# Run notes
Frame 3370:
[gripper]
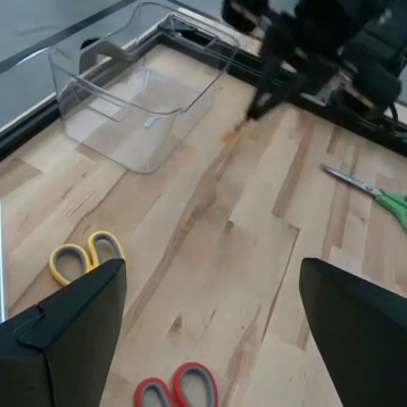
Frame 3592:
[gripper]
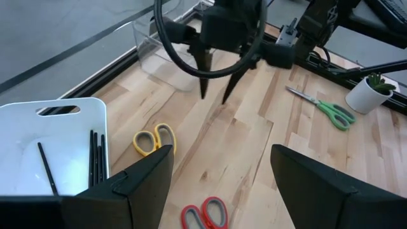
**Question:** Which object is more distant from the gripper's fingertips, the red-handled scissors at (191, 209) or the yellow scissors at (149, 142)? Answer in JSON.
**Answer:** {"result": "yellow scissors"}

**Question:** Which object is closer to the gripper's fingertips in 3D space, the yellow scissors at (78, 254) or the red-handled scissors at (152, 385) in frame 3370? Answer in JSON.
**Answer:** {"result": "red-handled scissors"}

